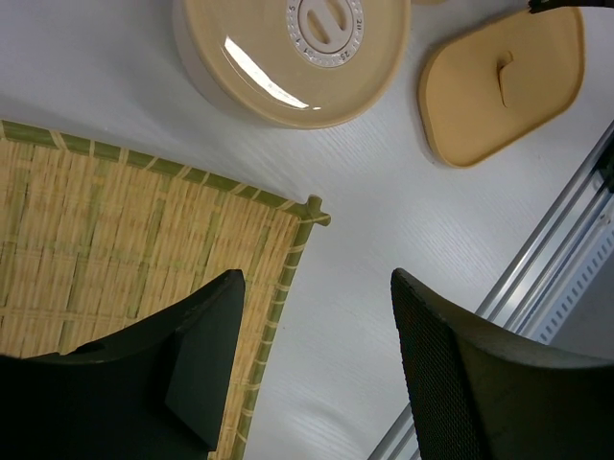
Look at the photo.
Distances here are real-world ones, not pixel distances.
> The point at (153, 137) and the point at (215, 428): distance?
173 millimeters
> Order the point at (440, 36) and the point at (153, 137) by distance to the camera: which is closest?
The point at (153, 137)
> what is distance of the point at (59, 61) to the camera
196 millimeters
> closer one? the point at (436, 43) / the point at (55, 388)
The point at (55, 388)
> The point at (215, 428) or the point at (350, 42), which one's closer?
The point at (215, 428)
> Based on this photo, what's the distance between the point at (55, 388) and the point at (440, 36)?
324 millimeters
